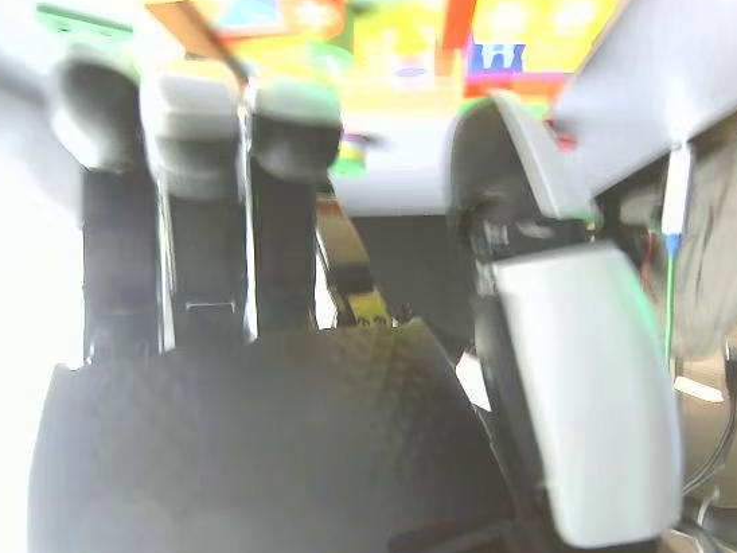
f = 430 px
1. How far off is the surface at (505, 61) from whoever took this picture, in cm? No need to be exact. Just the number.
26
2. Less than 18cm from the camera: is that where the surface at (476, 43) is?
no
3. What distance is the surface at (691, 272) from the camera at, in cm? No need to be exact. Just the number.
143
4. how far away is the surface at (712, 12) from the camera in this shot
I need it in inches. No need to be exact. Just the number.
11
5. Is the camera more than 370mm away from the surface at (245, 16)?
no
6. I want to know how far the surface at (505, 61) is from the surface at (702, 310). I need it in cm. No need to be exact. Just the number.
157
